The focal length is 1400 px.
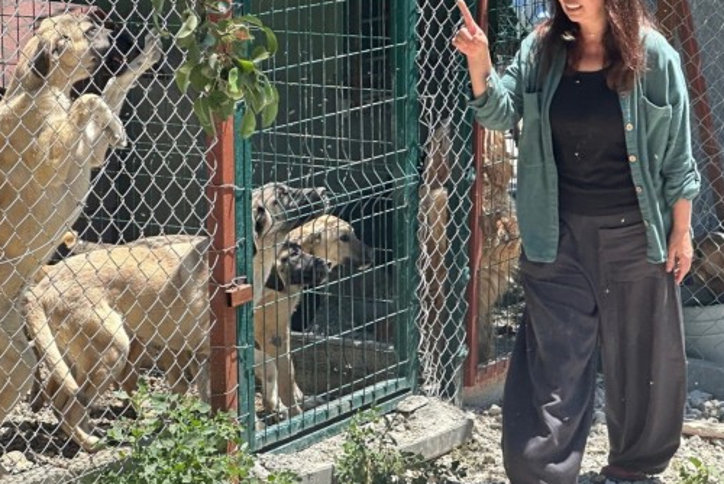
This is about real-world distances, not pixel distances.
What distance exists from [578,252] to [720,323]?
221 centimetres

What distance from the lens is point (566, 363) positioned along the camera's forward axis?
5.15 meters

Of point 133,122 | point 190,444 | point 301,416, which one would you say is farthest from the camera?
point 133,122

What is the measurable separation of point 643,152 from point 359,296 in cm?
204

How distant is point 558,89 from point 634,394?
1.22 metres

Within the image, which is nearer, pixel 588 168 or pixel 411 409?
pixel 588 168

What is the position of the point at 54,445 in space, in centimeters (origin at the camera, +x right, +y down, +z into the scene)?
(-129, 85, 591)

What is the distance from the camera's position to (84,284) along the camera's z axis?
5.93 m

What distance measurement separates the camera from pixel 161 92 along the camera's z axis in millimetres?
7528

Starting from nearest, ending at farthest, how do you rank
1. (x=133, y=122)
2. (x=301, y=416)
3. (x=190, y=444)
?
1. (x=190, y=444)
2. (x=301, y=416)
3. (x=133, y=122)

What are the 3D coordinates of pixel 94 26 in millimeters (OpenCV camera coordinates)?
(-1131, -911, 5917)

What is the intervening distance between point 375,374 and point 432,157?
0.99 m

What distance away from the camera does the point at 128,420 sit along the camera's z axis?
4956 millimetres

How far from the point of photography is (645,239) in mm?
5046

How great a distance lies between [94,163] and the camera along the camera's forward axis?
6043 millimetres

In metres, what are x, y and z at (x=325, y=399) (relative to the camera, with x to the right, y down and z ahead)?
(-0.16, 0.69, 6.16)

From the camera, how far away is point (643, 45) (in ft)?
16.1

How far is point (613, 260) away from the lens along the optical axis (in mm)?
5108

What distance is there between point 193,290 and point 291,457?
861mm

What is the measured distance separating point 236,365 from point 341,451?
0.69 m

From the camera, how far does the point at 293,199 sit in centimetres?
586

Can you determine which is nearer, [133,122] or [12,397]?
[12,397]

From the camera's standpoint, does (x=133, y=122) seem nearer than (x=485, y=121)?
No
